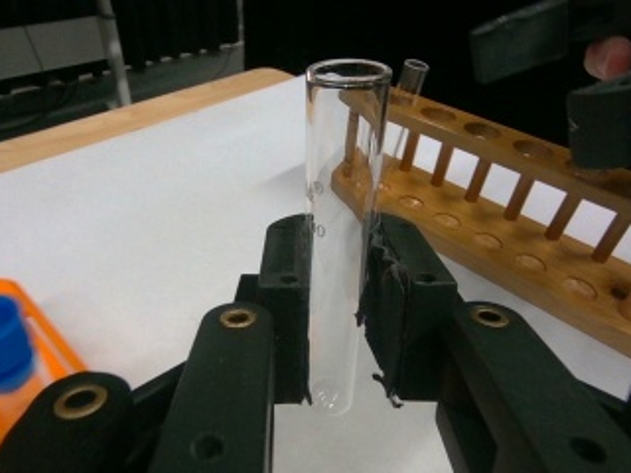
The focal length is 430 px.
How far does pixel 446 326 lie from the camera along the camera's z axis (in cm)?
6.6

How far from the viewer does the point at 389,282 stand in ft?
0.245

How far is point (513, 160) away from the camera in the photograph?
0.244 m

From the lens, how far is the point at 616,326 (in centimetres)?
24.7

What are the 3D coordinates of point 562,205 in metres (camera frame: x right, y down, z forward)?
(0.165, -0.020, 0.291)

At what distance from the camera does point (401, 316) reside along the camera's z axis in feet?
0.225

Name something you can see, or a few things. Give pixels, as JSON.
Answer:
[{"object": "clear glass test tube", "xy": [334, 215]}]

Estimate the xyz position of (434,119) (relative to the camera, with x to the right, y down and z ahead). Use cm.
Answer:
(7.6, -7.5, 27.7)

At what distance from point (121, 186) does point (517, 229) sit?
301 mm

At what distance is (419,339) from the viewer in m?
0.068

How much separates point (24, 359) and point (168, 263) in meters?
0.179

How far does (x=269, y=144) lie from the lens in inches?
15.90

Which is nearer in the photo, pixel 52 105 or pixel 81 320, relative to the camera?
pixel 81 320

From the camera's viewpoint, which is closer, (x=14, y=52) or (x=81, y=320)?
(x=81, y=320)

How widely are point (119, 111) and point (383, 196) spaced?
333 mm

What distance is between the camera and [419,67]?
272 millimetres

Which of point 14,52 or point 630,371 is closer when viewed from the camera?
point 630,371

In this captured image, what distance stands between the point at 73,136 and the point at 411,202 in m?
0.342
